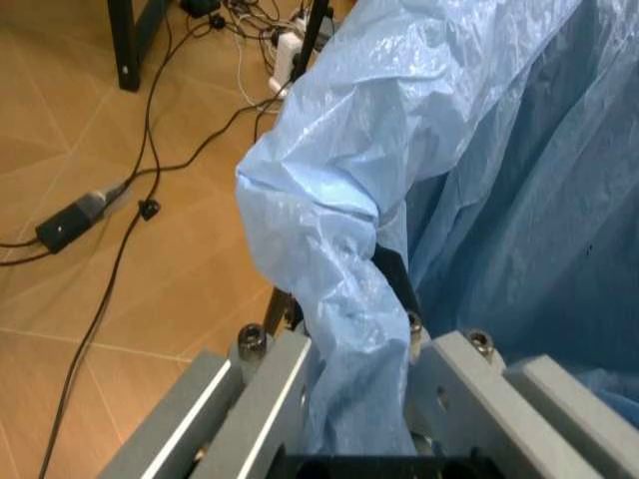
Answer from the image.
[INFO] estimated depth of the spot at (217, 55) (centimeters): 125
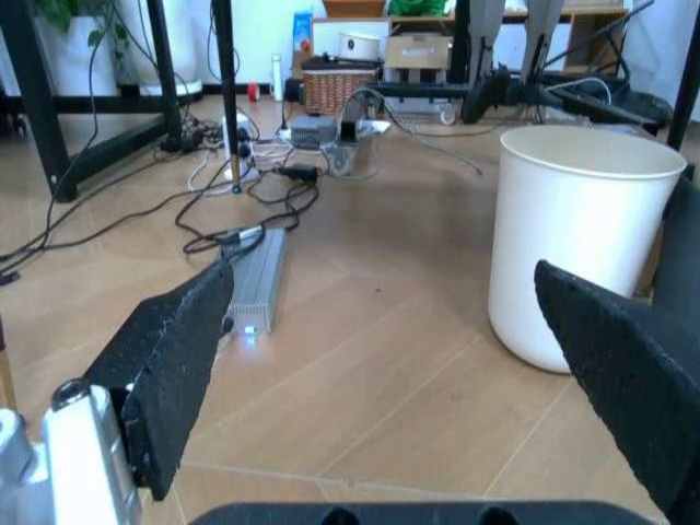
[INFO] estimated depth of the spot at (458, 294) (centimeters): 70
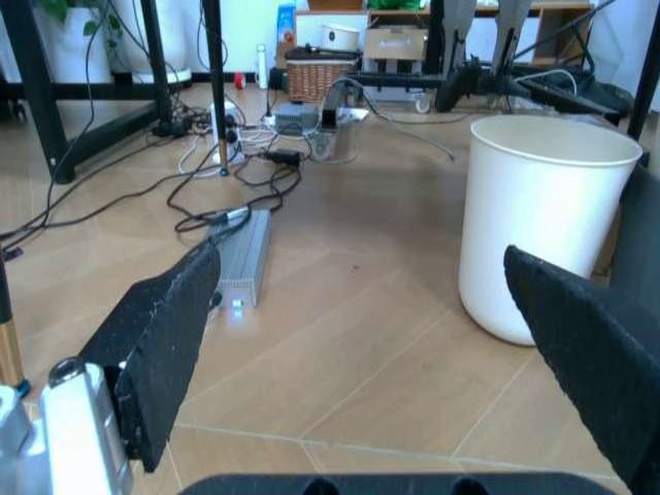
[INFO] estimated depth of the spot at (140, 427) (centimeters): 8
